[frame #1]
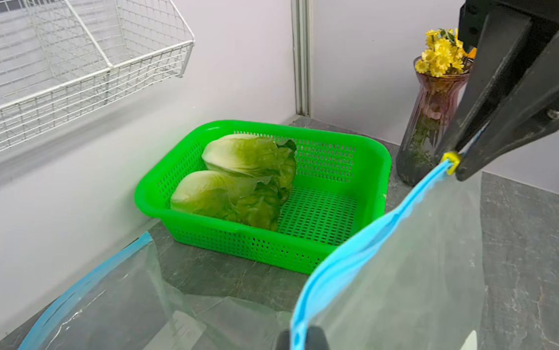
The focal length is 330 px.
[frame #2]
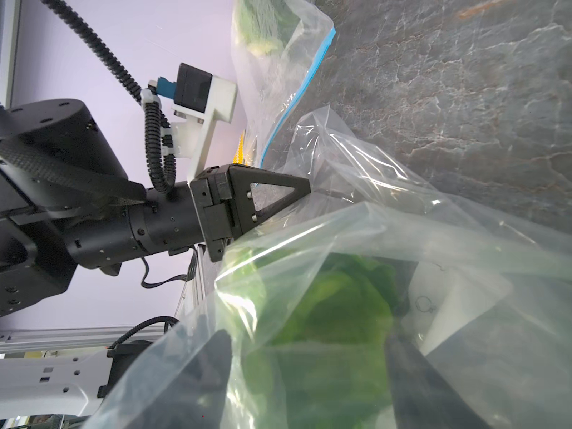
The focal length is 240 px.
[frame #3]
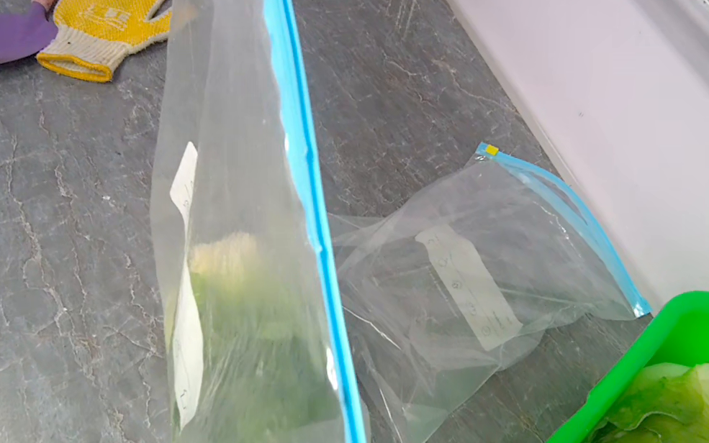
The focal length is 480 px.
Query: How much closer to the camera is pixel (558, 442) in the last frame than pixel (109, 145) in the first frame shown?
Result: 240 millimetres
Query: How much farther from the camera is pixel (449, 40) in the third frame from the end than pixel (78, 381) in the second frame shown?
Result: 146 millimetres
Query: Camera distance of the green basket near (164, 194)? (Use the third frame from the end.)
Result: 560 millimetres
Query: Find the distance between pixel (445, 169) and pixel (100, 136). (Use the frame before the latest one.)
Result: 240 millimetres
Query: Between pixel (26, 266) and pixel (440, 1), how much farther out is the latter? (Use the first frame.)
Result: 108 millimetres
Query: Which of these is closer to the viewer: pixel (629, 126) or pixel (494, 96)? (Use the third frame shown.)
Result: pixel (629, 126)
